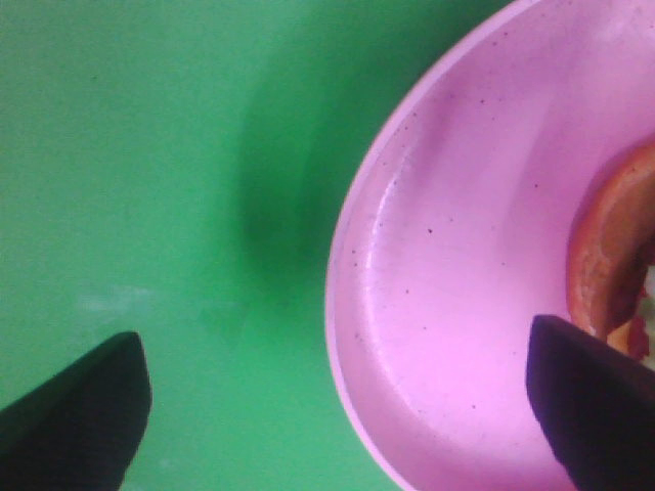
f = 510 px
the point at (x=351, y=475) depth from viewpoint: 0.20 metres
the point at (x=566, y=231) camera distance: 0.17 metres
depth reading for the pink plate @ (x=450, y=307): 0.18 metres
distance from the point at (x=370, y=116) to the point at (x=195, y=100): 0.05 metres
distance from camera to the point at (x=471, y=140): 0.16 metres
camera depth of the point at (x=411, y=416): 0.19 metres
